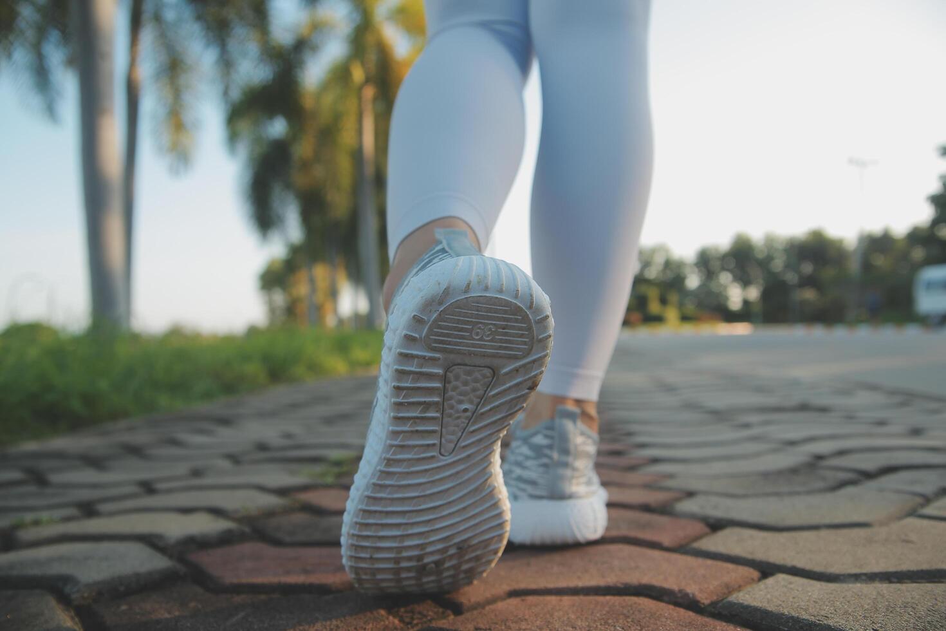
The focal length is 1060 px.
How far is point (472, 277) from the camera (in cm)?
69.0
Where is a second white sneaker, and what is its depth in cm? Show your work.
Position in the image: (555, 483)
Opposite edges: (556, 407), (558, 544)
Size in the image = √((558 − 556)² + (544 − 407)²) = 137 px
Real size ≈ 11.3 cm
Depth = focal length × real size / size in the image = 1060 × 11.3 / 137 = 87.4 cm
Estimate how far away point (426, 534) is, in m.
0.733
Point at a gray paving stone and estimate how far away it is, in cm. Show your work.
Position in the image: (802, 508)
Opposite edges: (674, 512), (921, 502)
Size in the image = √((921 − 674)² + (512 − 502)²) = 247 px
Real size ≈ 23.0 cm
Depth = focal length × real size / size in the image = 1060 × 23.0 / 247 = 98.7 cm
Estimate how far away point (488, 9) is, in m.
0.901
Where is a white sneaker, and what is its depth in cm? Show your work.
Position in the image: (444, 420)
Opposite edges: (404, 590), (483, 258)
Size in the image = √((483 − 404)² + (590 − 258)²) = 341 px
Real size ≈ 23.2 cm
Depth = focal length × real size / size in the image = 1060 × 23.2 / 341 = 72.1 cm
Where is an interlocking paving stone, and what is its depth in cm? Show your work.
Position in the image: (605, 575)
Opposite edges: (444, 598), (756, 572)
Size in the image = √((756 − 444)² + (598 − 572)²) = 313 px
Real size ≈ 24.1 cm
Depth = focal length × real size / size in the image = 1060 × 24.1 / 313 = 81.6 cm
